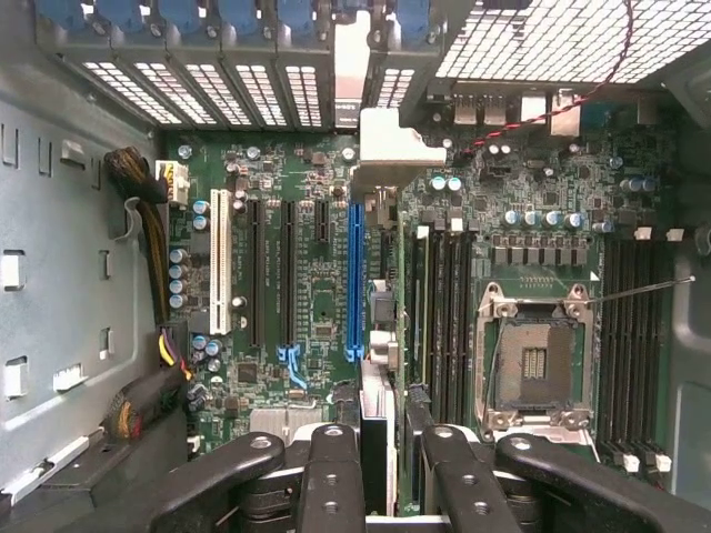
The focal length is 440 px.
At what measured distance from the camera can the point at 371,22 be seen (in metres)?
0.160

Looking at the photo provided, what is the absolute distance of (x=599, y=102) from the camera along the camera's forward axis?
0.855 ft

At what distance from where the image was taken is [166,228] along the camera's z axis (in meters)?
0.265

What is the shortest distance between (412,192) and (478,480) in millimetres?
209

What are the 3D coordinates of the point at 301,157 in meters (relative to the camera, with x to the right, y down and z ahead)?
(-0.032, -0.071, 0.270)

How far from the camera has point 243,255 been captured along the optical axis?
0.885 ft

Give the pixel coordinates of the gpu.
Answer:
(380, 439)

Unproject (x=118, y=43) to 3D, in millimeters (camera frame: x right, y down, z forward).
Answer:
(-86, -84, 158)

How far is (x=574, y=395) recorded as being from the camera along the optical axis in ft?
0.919

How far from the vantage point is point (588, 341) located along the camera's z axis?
0.917 ft

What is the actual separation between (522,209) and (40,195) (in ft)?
0.825

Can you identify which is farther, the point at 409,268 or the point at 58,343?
the point at 409,268

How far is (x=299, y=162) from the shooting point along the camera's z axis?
10.62 inches

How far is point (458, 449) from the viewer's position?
0.100 metres

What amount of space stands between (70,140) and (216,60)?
0.072 metres

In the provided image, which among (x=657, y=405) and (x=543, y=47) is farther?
(x=657, y=405)

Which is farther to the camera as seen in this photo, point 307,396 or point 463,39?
point 307,396

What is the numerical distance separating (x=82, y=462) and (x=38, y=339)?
5.6 centimetres

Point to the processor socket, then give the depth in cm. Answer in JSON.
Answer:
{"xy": [533, 358], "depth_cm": 27.8}
